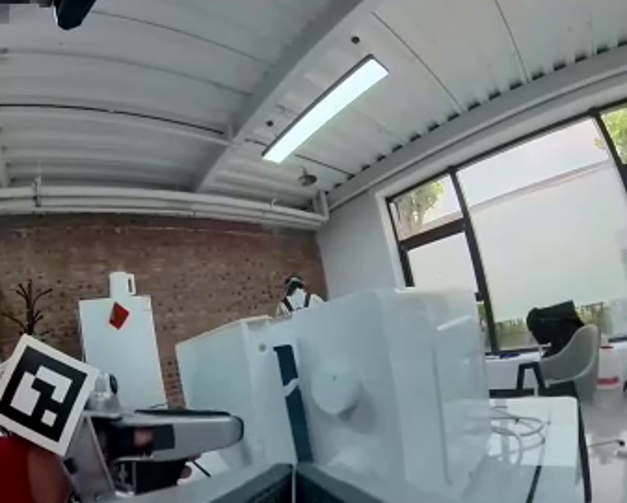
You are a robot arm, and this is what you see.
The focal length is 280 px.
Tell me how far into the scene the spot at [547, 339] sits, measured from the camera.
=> 1.89 m
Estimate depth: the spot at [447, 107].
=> 2.65 m
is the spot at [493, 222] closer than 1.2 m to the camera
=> no
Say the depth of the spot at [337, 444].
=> 0.20 m
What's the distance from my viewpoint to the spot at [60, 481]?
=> 0.10 m
